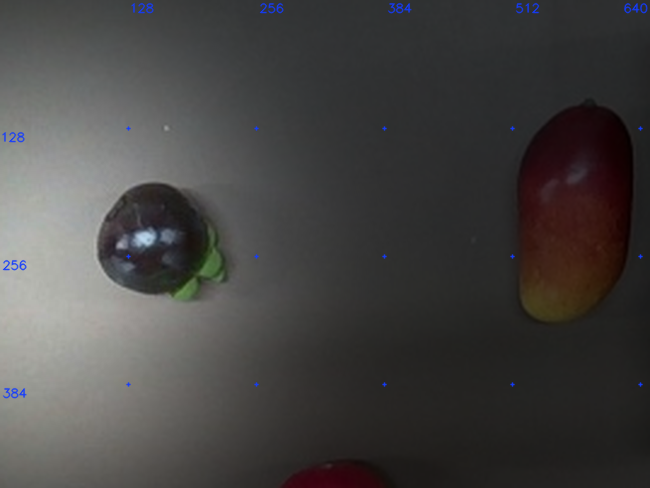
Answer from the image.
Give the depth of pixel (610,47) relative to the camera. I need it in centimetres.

Around 52.6 cm

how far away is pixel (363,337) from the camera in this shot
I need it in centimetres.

Around 56.8 cm

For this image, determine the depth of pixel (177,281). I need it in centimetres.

Around 53.7 cm

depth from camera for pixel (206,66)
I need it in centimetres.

Around 56.0 cm

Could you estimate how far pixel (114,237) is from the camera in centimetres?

Around 52.5 cm

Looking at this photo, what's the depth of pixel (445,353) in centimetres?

Around 56.2 cm

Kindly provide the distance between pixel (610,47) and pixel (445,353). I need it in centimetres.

Around 20.3 cm

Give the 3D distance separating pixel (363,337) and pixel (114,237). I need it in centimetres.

Around 15.5 cm

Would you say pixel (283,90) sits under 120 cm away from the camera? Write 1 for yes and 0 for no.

1

